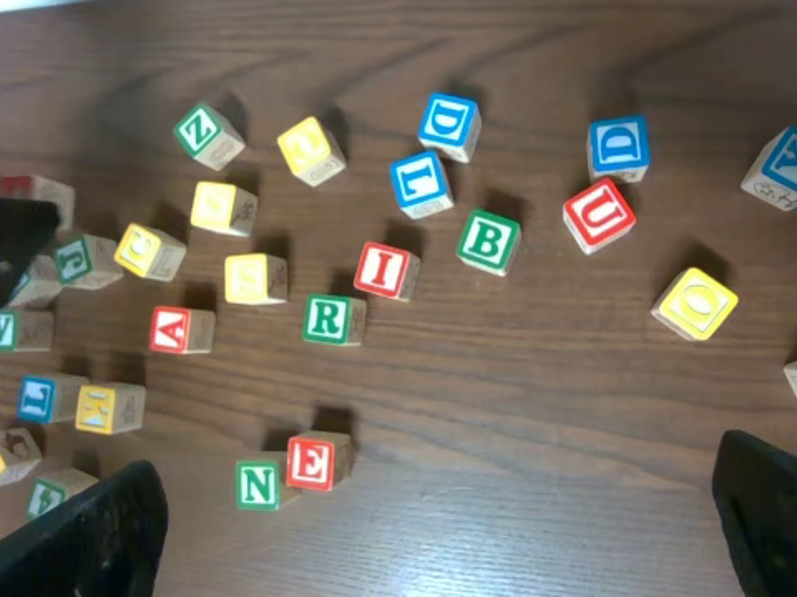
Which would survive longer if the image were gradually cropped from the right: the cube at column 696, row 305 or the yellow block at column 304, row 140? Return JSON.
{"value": "the yellow block"}
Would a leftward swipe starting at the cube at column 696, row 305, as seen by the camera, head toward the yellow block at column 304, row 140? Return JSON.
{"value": "yes"}
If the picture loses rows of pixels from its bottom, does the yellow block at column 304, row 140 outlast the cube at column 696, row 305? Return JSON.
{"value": "yes"}
